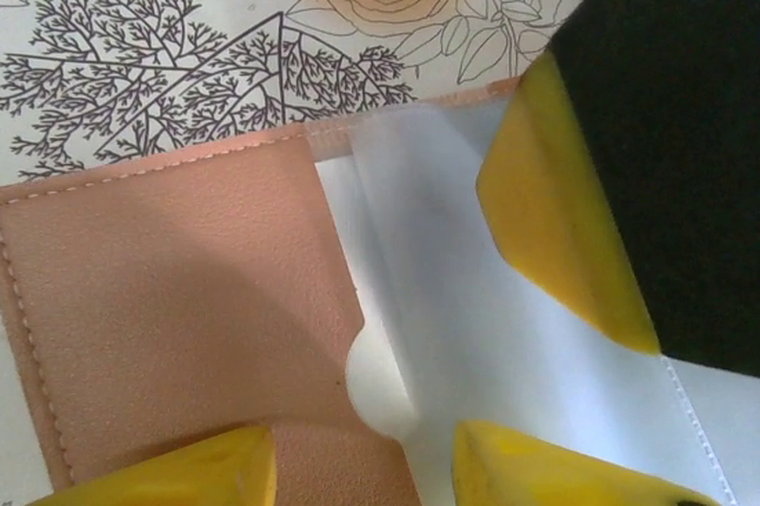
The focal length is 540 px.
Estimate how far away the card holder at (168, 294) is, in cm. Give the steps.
Physical span ≈ 5.8 cm
Edges: (39, 439), (347, 348)
Span in pixels = √((347 − 39)² + (439 − 348)²) = 321 px
Distance = focal length × physical span / span in pixels = 540 × 5.8 / 321 = 9.8 cm
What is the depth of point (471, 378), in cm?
10.5
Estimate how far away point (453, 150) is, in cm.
11.3
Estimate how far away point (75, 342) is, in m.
0.099
